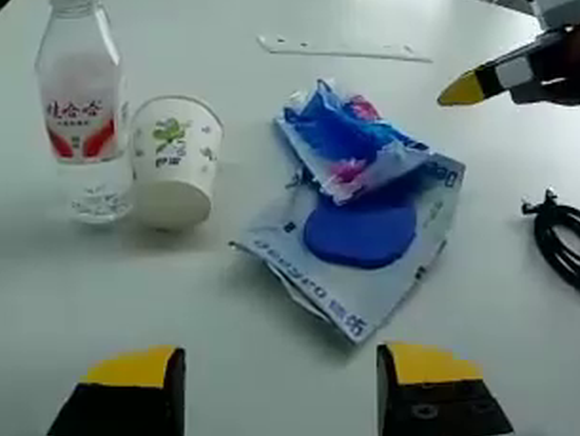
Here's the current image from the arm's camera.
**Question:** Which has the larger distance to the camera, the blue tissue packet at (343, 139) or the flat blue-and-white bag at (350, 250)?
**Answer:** blue tissue packet

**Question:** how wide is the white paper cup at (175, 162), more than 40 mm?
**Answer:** Yes

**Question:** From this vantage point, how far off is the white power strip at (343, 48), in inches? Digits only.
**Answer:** 22.8

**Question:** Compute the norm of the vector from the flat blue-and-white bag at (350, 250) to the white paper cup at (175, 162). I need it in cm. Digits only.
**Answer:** 13.3

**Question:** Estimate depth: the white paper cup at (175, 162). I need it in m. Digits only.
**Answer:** 0.250

